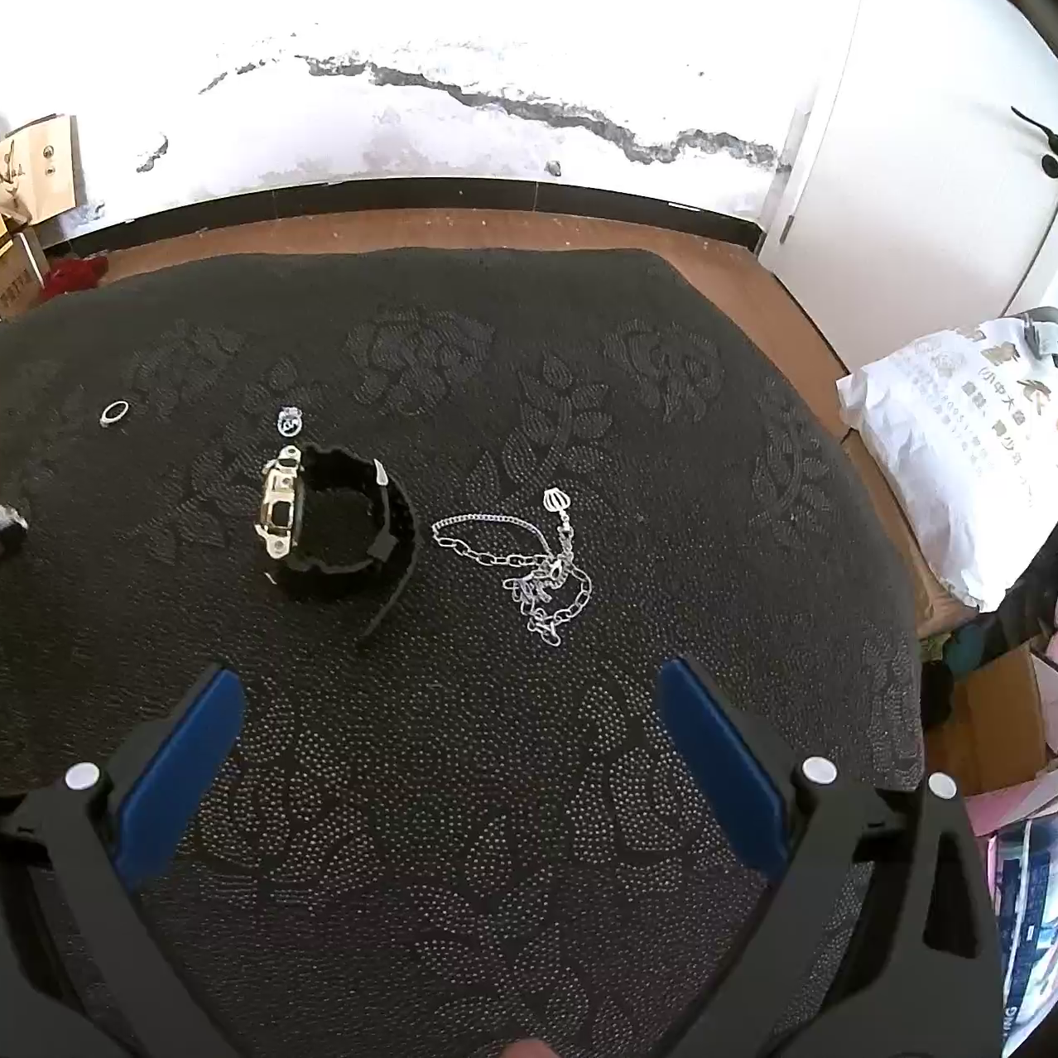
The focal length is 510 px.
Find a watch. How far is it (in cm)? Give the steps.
Pixel: (296, 473)
Opposite edges: (264, 481), (409, 578)
Span in pixels = sqrt((409 - 264)^2 + (578 - 481)^2) = 174 px
Real span: about 6.9 cm
Depth = focal length * real span / span in pixels = 510 * 6.9 / 174 = 20.2 cm
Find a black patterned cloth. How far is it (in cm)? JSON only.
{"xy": [453, 843], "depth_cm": 15.9}
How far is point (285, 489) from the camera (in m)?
0.181
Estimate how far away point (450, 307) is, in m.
0.319
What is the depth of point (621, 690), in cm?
19.1
